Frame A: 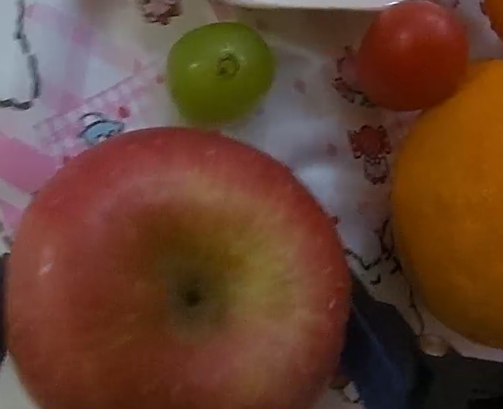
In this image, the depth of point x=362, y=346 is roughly 87 mm.
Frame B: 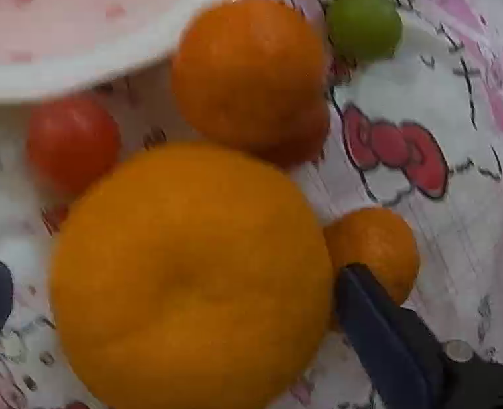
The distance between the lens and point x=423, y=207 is 170 mm.
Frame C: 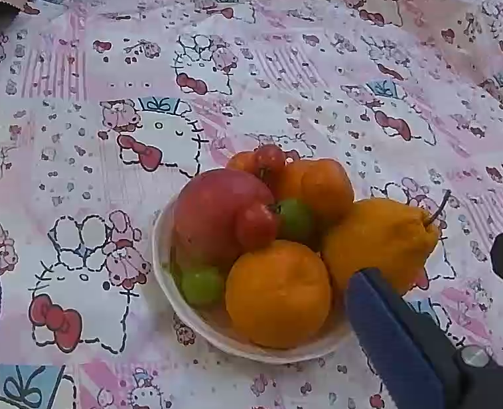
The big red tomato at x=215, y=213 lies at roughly 300 mm from the camera.
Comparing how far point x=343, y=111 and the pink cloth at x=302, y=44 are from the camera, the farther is the pink cloth at x=302, y=44.
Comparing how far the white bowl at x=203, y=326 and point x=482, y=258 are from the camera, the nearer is the white bowl at x=203, y=326.
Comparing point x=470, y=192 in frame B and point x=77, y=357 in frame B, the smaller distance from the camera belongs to point x=77, y=357 in frame B.
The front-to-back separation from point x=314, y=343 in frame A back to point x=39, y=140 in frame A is 37 mm.
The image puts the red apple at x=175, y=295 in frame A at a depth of 74 mm.
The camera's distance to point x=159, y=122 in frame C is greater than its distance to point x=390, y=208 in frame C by 157 mm.
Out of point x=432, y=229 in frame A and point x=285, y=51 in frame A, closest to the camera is point x=432, y=229 in frame A.
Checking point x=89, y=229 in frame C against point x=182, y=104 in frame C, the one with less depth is point x=89, y=229 in frame C.
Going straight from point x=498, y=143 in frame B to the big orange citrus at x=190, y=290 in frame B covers 188 mm.
